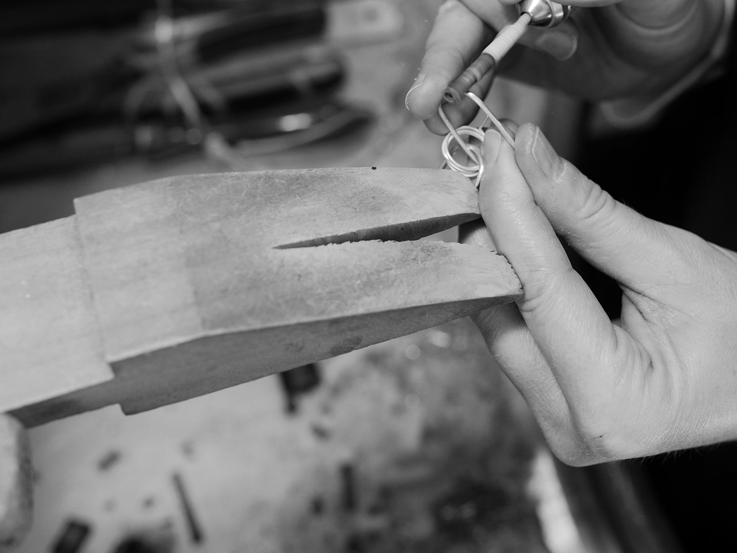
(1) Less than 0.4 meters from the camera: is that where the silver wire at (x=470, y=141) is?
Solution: yes
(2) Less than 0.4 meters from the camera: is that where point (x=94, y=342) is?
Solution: yes
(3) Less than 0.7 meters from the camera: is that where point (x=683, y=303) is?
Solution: yes
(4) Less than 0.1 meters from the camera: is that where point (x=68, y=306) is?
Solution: no
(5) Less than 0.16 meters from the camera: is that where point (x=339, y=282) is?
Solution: no
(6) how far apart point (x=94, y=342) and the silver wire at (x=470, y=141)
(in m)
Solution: 0.124
